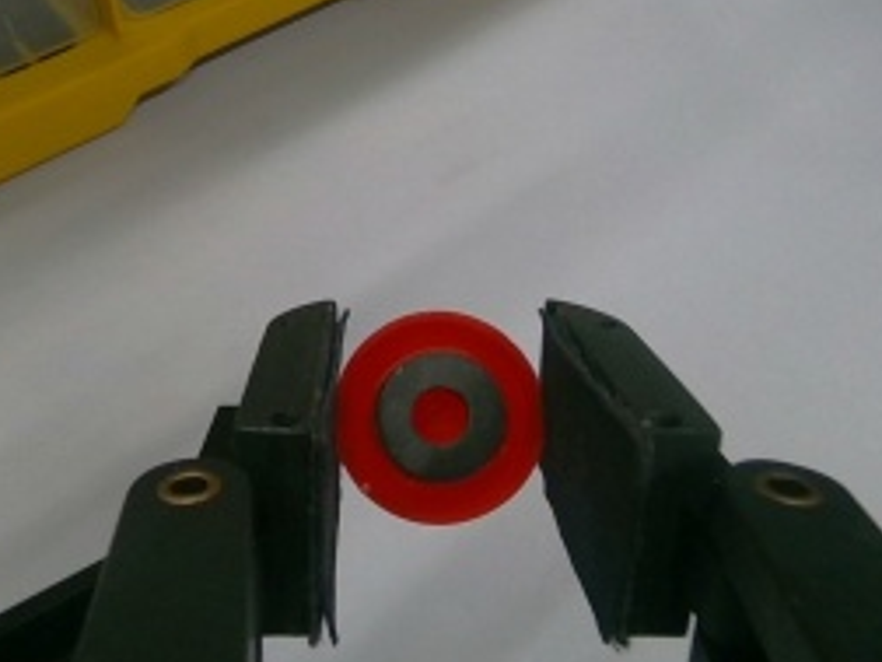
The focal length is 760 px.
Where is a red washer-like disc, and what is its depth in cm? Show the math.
Position in the image: (439, 331)
Opposite edges: (439, 313), (439, 523)
Span in pixels = 523 − 313 = 210 px
Real span ≈ 2.6 cm
Depth = focal length × real span / span in pixels = 760 × 2.6 / 210 = 9.4 cm
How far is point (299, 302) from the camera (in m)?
0.22
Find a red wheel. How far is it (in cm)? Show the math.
Position in the image: (439, 394)
Opposite edges: (439, 313), (439, 523)
Span in pixels = 523 − 313 = 210 px
Real span ≈ 2.6 cm
Depth = focal length × real span / span in pixels = 760 × 2.6 / 210 = 9.4 cm
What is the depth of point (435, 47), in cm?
28.7
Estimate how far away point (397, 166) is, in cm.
25.1
